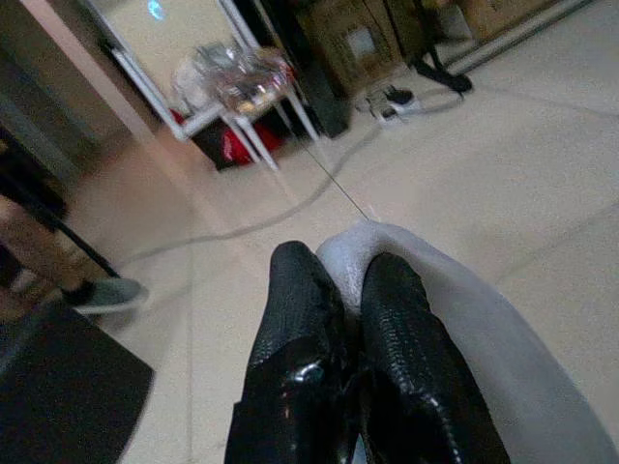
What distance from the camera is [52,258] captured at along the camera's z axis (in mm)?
1042

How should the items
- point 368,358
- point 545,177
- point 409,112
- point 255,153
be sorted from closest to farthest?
point 368,358 < point 545,177 < point 409,112 < point 255,153

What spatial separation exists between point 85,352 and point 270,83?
37.77 inches

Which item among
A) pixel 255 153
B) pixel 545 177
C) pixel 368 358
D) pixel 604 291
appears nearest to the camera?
pixel 368 358

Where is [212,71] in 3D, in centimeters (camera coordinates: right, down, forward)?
(-34.3, -55.1, 137.3)

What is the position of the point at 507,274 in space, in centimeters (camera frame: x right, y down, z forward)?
(35.5, 8.2, 70.6)

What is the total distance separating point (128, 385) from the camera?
921 mm

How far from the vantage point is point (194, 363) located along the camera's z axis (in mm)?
940

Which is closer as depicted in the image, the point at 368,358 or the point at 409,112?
the point at 368,358

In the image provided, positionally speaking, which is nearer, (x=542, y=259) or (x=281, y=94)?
(x=542, y=259)

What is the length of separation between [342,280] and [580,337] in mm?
651

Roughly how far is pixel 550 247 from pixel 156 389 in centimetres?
91.1

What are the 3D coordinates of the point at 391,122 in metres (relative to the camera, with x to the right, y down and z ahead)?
(0.266, -0.348, 1.290)

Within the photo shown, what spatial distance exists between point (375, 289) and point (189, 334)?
3.452ft

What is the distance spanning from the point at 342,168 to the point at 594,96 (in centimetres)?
66.5

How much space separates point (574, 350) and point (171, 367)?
2.789ft

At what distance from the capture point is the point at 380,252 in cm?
8.1

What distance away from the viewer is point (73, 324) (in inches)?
33.97

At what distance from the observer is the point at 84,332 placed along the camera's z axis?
2.884 ft

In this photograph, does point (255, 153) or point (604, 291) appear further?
point (255, 153)

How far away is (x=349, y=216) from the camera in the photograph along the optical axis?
3.449 ft

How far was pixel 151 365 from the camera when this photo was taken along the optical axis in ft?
3.348

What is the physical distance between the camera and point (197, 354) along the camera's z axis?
961 millimetres
